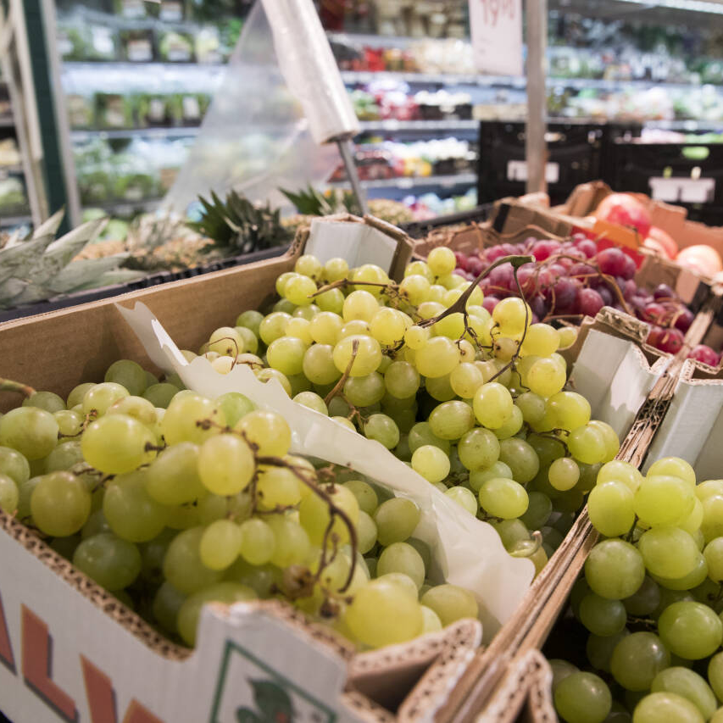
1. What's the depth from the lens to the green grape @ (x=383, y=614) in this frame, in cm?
26.8 cm, roughly.
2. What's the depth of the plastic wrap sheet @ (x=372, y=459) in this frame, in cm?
33.7 cm, roughly.
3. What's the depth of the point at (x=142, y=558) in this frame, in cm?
30.0 cm, roughly.
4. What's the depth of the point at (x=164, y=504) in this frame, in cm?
29.7 cm, roughly.
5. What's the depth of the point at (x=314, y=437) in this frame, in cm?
34.3 cm, roughly.
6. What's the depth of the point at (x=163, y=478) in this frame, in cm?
28.8 cm, roughly.
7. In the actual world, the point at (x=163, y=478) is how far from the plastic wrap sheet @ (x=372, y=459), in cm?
Around 9.0 cm, point to point.
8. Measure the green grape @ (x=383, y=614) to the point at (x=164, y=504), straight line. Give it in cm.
The distance is about 9.4 cm.
